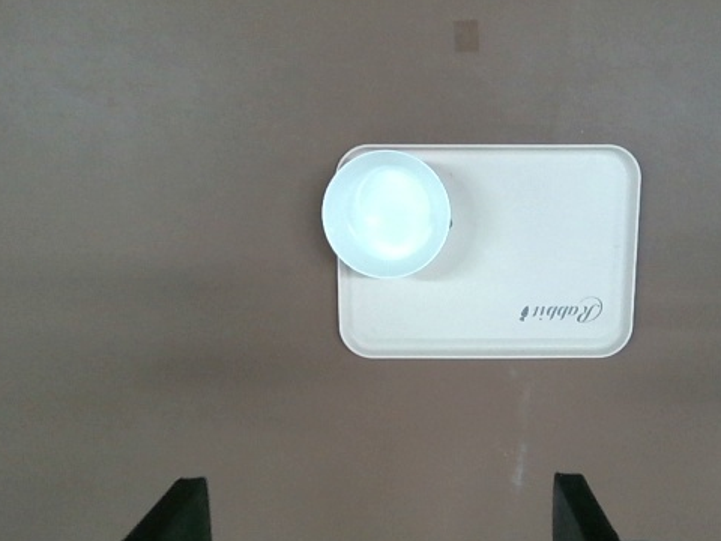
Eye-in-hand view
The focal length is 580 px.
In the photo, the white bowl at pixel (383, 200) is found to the left of the gripper.
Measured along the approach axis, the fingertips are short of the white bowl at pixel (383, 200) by 0.417 metres.
